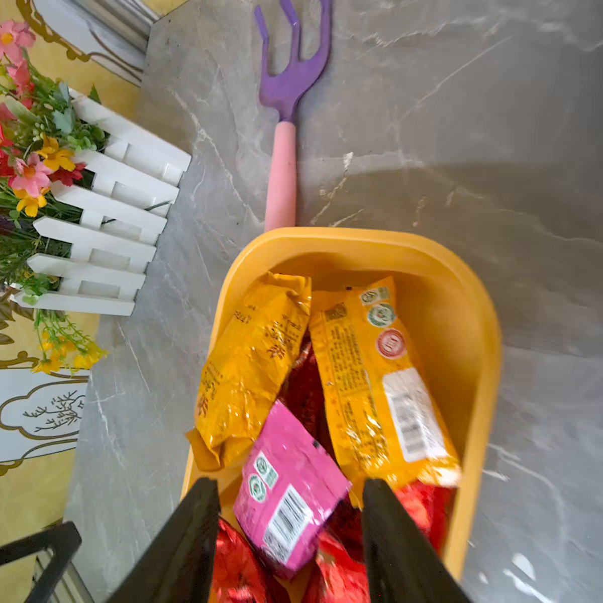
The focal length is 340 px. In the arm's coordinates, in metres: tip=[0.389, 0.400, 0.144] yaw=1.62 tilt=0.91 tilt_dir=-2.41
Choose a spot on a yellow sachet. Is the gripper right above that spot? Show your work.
Yellow sachet: at (389, 434)
Going straight down, the gripper lands at: (398, 448)
Error right in the image ~ -0.004 m
Error up in the image ~ 0.006 m
Image right, in the arm's axes = (cos(yaw), sin(yaw)) = (cos(1.62), sin(1.62)) = (-0.049, 0.999)
Image up, in the arm's axes = (-sin(yaw), cos(yaw)) = (-0.999, -0.049)
Move = error right * image right + error up * image up = -0.004 * (-0.049, 0.999) + 0.006 * (-0.999, -0.049) = (-0.006, -0.004) m
New position = tip + move = (0.389, 0.400) + (-0.006, -0.004) = (0.383, 0.396) m
Length of the move = sqrt((-0.006)**2 + (-0.004)**2) = 0.007 m
Lined up (within 0.02 m)? 0.007 < 0.02, so yes
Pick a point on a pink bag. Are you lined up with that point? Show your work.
Pink bag: at (295, 486)
Going straight down, the gripper lands at: (398, 448)
Error right in the image ~ -0.046 m
Error up in the image ~ -0.020 m
Image right, in the arm's axes = (cos(yaw), sin(yaw)) = (cos(1.62), sin(1.62)) = (-0.049, 0.999)
Image up, in the arm's axes = (-sin(yaw), cos(yaw)) = (-0.999, -0.049)
Move = error right * image right + error up * image up = -0.046 * (-0.049, 0.999) + (-0.020) * (-0.999, -0.049) = (0.022, -0.045) m
New position = tip + move = (0.389, 0.400) + (0.022, -0.045) = (0.411, 0.355) m
Length of the move = sqrt(0.022**2 + (-0.045)**2) = 0.050 m
Lined up (within 0.02 m)? 0.050 >= 0.02, so no
